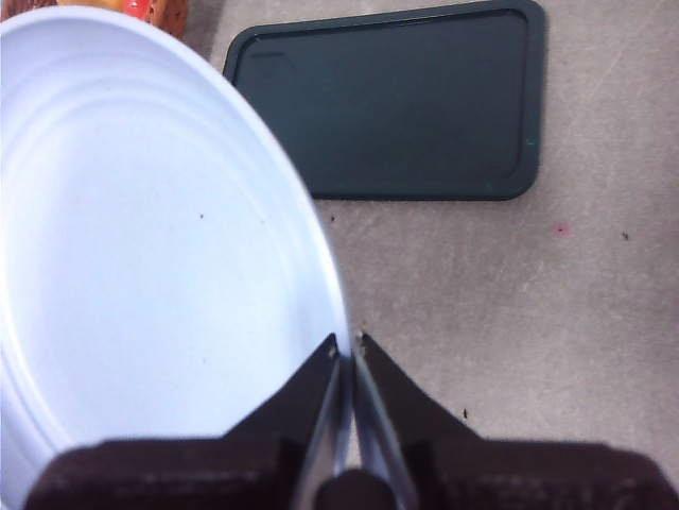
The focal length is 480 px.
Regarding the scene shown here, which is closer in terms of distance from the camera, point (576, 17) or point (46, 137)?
point (46, 137)

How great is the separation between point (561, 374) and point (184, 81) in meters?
0.262

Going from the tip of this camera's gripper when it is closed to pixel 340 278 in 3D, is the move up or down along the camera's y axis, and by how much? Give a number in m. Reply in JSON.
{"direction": "up", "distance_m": 0.023}

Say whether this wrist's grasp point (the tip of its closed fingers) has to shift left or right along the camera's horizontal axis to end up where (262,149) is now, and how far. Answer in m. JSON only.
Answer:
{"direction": "left", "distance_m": 0.025}

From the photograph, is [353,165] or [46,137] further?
[353,165]

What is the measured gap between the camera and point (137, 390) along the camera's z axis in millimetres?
182

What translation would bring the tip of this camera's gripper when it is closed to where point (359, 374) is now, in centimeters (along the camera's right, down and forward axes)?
(0.2, -0.2, -1.2)

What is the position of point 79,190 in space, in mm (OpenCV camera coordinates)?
(-98, -23, 175)

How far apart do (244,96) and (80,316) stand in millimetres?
292

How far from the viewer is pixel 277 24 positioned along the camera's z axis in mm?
435

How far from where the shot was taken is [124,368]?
0.600 ft

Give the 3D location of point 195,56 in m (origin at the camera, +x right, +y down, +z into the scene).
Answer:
(-0.043, -0.055, 0.135)

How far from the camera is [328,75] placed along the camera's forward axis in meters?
0.405

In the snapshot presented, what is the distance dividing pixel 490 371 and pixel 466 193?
121 mm

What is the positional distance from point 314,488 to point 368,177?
29.6cm

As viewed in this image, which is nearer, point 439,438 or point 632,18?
point 439,438

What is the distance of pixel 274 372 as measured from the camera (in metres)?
0.159

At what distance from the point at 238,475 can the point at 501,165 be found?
0.320 metres

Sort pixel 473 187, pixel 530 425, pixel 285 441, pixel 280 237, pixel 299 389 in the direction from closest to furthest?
pixel 285 441 → pixel 299 389 → pixel 280 237 → pixel 530 425 → pixel 473 187

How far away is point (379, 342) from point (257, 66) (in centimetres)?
27.3

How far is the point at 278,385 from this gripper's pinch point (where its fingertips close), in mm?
45

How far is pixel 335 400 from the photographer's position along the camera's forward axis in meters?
0.108

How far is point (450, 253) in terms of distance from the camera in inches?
13.08

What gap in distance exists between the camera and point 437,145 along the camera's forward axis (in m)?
0.356

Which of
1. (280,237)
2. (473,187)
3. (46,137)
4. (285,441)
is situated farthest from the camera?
(473,187)

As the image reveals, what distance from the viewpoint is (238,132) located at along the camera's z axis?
143 mm

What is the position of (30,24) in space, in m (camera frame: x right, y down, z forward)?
(-0.097, -0.070, 0.146)
